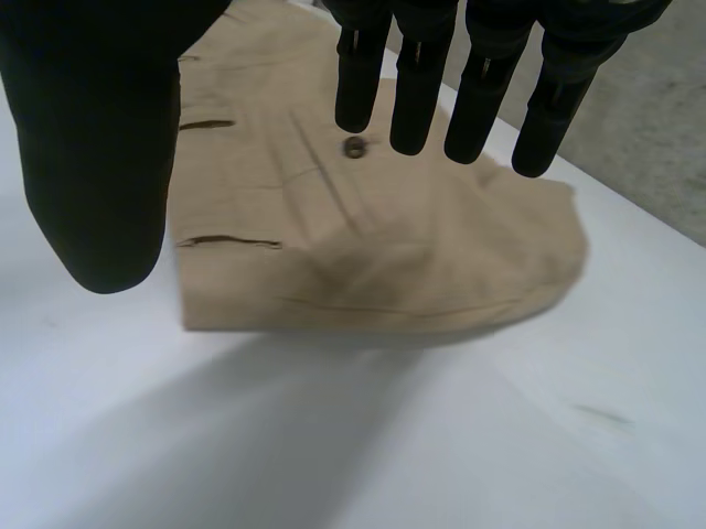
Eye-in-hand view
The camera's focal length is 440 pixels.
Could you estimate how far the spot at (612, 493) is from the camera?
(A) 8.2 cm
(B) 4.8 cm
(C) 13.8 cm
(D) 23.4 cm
(D) 23.4 cm
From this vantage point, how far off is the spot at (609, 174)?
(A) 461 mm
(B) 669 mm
(B) 669 mm
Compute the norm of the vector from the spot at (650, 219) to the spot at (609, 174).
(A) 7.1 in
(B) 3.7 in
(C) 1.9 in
(B) 3.7 in
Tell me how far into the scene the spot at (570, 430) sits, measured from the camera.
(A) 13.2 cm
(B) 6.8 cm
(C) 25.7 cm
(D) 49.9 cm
(C) 25.7 cm
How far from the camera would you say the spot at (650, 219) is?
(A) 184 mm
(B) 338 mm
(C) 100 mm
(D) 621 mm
(D) 621 mm
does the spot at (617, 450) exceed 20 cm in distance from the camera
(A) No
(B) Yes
(B) Yes
